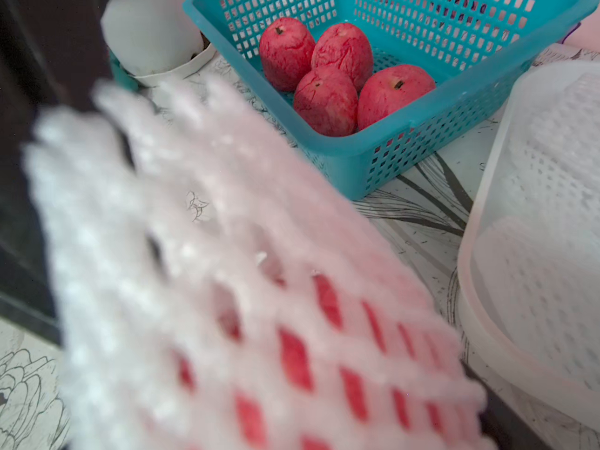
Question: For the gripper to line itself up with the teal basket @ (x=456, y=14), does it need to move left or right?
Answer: Right

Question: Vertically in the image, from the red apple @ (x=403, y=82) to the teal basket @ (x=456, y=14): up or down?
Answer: Up

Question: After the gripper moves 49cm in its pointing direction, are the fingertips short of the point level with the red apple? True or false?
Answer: False

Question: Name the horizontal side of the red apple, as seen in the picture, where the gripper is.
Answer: Left

